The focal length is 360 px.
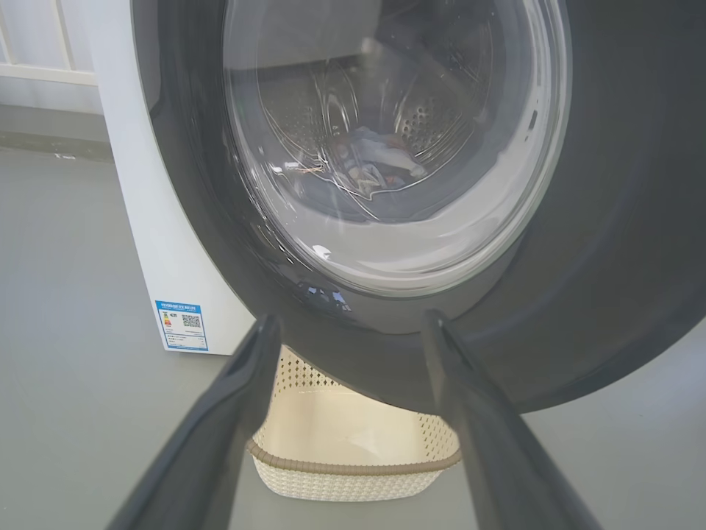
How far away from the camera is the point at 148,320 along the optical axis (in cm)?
67.1

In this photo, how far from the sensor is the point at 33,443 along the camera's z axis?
0.48 metres

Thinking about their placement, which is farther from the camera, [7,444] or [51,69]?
[51,69]

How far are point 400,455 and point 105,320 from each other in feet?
1.85

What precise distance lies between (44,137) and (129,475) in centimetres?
107.6

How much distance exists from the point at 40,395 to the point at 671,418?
3.436 feet

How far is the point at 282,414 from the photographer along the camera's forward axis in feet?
1.84

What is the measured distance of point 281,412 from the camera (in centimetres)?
56.1

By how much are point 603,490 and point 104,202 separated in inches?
47.90

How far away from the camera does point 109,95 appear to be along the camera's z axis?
370 millimetres

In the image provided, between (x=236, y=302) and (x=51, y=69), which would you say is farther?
(x=51, y=69)

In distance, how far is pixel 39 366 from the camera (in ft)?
1.87

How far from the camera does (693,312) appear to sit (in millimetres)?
166

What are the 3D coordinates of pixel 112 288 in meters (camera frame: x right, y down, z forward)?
(-0.478, 0.048, 0.721)

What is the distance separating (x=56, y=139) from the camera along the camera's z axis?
3.447 feet

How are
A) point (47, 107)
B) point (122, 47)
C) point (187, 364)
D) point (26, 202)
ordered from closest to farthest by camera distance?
1. point (122, 47)
2. point (187, 364)
3. point (26, 202)
4. point (47, 107)

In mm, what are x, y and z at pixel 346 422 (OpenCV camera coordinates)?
(-10, 246, 566)

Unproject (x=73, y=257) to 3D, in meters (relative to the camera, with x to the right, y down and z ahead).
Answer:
(-0.607, -0.016, 0.783)

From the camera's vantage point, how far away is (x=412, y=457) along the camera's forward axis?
52.8 cm

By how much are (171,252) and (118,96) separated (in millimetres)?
193

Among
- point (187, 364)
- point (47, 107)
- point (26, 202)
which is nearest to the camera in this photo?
point (187, 364)

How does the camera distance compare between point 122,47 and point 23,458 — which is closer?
point 122,47

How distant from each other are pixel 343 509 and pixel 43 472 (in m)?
0.39
